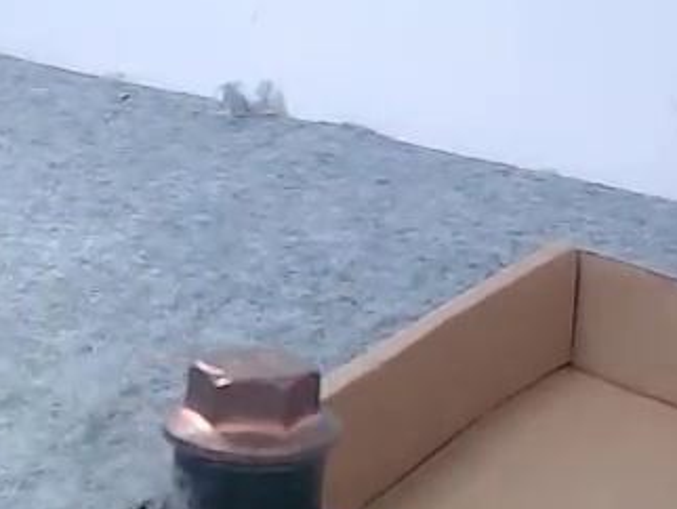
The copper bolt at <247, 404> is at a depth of 0.103 m.
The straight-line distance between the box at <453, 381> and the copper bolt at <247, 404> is 0.147 m.
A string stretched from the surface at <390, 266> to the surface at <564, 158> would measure 0.120 m.
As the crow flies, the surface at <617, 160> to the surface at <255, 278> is 0.172 m.
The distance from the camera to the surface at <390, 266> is 0.349 m.
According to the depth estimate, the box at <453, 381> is 0.244 m from the camera.
